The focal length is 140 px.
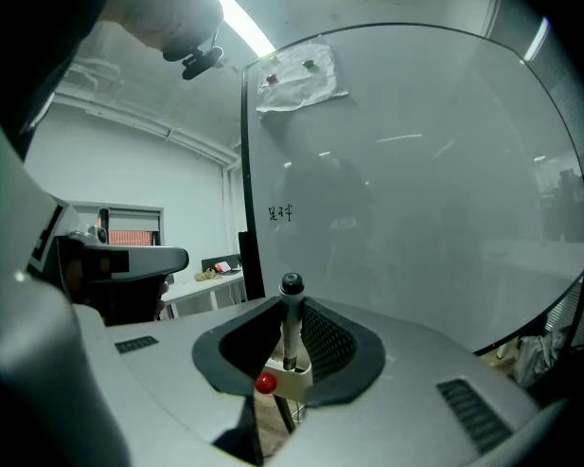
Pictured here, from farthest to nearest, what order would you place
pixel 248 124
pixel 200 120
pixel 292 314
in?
pixel 200 120 → pixel 248 124 → pixel 292 314

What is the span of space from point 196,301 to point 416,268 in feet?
7.918

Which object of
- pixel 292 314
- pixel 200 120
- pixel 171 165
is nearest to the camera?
pixel 292 314

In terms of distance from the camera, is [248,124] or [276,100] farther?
[248,124]

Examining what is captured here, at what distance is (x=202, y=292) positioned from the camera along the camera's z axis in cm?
134.2

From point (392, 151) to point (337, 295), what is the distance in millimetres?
246

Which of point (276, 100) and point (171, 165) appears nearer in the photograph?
point (276, 100)

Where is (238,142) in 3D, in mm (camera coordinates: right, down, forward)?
(-1020, -1716, 2325)

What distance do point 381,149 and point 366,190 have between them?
0.075 metres

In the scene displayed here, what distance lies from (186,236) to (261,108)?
2.199 metres

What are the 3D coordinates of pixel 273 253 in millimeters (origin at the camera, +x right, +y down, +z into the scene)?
(-35, 37, 262)

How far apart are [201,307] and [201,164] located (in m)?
2.365

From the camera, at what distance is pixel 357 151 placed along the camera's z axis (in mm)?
198

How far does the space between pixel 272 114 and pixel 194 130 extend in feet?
8.730

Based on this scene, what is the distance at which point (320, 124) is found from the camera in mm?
218

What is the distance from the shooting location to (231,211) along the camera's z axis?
260.4cm

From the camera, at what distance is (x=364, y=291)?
0.658 ft

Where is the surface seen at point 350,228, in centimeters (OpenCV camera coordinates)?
(8.9, -0.7, 20.9)

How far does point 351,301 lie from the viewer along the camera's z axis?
0.683 feet

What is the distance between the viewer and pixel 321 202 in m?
0.225

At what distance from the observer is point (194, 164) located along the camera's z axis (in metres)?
2.013

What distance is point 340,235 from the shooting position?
0.215 meters

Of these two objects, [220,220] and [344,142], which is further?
[220,220]
